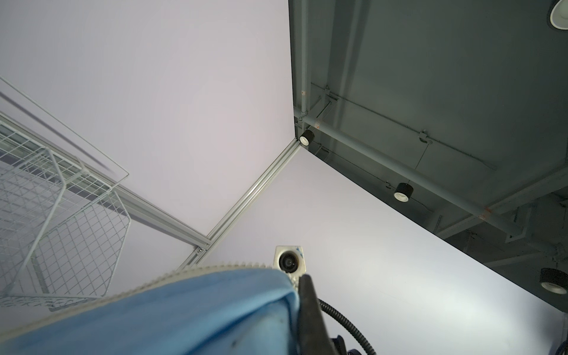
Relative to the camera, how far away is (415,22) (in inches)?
73.10

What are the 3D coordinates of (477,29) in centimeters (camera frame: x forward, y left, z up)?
(162.9, -155.1, 111.2)

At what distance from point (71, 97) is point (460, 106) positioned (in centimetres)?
282.1

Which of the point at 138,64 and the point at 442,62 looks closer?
the point at 138,64

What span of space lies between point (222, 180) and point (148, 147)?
261mm

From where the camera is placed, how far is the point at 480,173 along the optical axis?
2384mm

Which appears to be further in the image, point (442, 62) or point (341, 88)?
point (341, 88)

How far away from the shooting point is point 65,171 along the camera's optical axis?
0.29 metres

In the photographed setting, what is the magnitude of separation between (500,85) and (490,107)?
0.21 m

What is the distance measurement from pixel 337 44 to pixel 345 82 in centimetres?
45.6

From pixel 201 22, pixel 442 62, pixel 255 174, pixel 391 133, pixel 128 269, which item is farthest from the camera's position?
pixel 391 133

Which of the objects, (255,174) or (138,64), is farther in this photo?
(255,174)

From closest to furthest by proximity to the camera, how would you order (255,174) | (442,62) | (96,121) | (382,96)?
(96,121) < (255,174) < (442,62) < (382,96)

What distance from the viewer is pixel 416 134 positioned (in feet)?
8.49

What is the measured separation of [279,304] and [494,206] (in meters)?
2.85

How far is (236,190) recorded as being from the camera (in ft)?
2.37

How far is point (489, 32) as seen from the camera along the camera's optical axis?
1.59 metres

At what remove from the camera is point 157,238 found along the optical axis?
1.783 feet

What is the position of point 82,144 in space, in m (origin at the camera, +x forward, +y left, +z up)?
(0.300, 0.309, 0.042)

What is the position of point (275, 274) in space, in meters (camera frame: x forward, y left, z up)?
(0.082, 0.005, -0.038)

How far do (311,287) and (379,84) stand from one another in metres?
2.88

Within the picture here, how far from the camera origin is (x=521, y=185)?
191.4 centimetres

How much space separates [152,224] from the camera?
506mm
